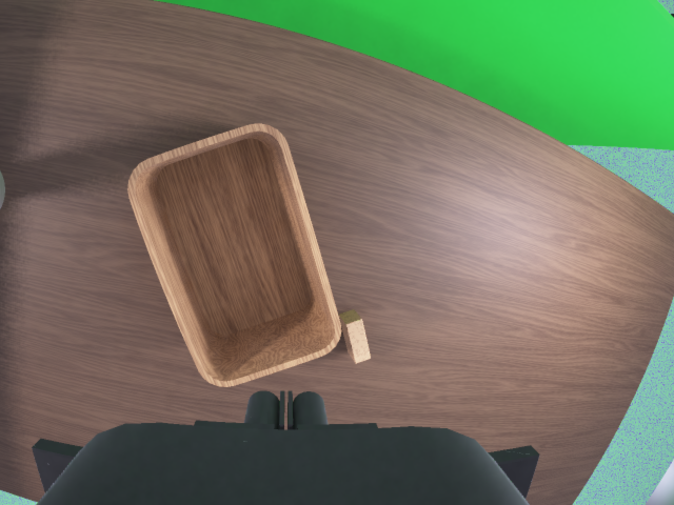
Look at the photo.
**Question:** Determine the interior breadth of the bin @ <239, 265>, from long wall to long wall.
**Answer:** ~151 millimetres

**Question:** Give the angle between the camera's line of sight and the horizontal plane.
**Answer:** ~70°

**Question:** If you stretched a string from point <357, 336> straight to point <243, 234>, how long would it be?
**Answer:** ~211 millimetres

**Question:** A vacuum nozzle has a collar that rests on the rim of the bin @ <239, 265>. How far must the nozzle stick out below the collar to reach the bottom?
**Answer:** ~130 millimetres

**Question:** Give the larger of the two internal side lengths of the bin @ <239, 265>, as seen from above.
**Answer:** ~246 millimetres

